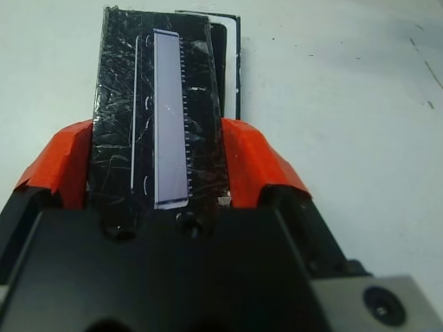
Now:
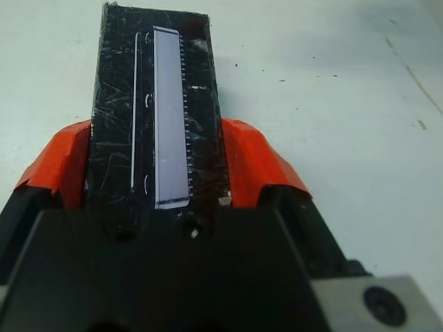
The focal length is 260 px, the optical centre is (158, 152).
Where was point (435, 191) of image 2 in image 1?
[429, 167]
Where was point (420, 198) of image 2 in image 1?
[412, 169]
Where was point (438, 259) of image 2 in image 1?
[422, 218]
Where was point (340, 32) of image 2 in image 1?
[363, 34]
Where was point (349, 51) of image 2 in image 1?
[368, 50]
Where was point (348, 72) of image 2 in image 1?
[364, 65]
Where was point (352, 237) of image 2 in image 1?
[343, 186]
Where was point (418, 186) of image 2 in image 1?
[413, 160]
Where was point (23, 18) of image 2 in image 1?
out of view
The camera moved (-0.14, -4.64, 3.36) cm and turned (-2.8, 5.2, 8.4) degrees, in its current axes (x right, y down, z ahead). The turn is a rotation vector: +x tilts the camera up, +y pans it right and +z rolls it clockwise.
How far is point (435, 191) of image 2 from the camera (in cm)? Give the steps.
In image 1: (429, 167)
Lens distortion: too large to triangulate
Depth by eye ≈ 14.6 cm
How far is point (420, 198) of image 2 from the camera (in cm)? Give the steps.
In image 1: (412, 169)
Lens distortion: too large to triangulate
Depth by eye ≈ 14.4 cm
